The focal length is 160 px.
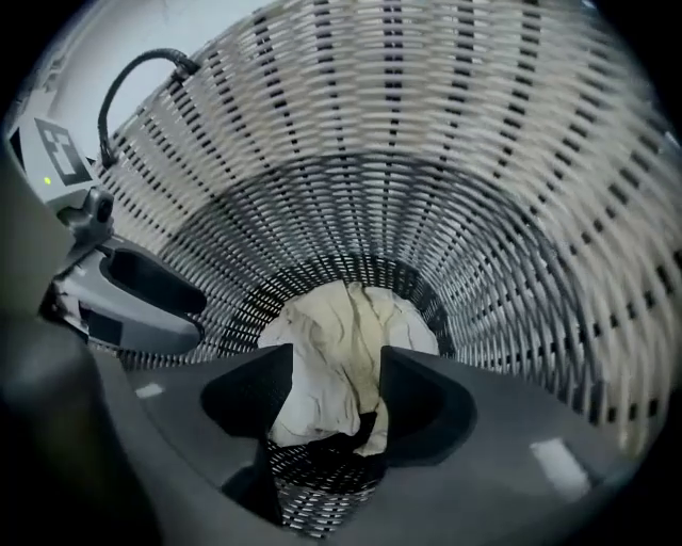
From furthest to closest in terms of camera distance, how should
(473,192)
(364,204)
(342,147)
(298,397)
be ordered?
1. (298,397)
2. (364,204)
3. (342,147)
4. (473,192)

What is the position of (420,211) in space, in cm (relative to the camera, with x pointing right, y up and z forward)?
(8.3, 5.8, 14.8)

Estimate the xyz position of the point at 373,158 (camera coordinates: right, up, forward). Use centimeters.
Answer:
(3.1, 9.9, 12.6)

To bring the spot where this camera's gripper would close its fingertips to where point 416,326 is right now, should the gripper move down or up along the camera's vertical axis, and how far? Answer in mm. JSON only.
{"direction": "down", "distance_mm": 26}

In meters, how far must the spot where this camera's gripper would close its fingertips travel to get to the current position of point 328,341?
0.149

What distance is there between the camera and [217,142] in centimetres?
11.0

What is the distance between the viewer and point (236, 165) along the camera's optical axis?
137 millimetres

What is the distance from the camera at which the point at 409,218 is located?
16.1cm

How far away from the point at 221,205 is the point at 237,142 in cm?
7.7

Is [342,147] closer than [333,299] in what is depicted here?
Yes

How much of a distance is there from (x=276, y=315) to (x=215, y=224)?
19.0 cm

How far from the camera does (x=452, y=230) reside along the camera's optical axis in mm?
132

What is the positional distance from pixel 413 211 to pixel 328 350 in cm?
22.3

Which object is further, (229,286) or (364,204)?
(229,286)

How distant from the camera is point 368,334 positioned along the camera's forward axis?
224 millimetres

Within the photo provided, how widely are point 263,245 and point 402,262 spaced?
0.198 metres

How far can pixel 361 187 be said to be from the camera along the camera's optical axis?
15.5 cm

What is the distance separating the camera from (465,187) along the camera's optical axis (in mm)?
99

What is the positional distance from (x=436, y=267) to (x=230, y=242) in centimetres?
26.3

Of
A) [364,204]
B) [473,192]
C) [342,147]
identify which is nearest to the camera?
[473,192]

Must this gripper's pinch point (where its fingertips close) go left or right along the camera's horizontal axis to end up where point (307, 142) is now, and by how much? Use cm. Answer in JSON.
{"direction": "left", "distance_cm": 2.1}

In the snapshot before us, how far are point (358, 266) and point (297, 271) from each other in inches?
3.95

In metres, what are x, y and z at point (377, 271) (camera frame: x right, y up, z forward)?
(0.061, -0.004, 0.247)

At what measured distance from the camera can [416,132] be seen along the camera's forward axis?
9.4 cm

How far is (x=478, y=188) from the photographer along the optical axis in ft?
0.292

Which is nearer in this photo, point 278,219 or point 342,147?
point 342,147

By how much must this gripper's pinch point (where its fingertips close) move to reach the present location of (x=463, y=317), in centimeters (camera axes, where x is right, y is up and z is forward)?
(13.4, 0.3, 3.1)
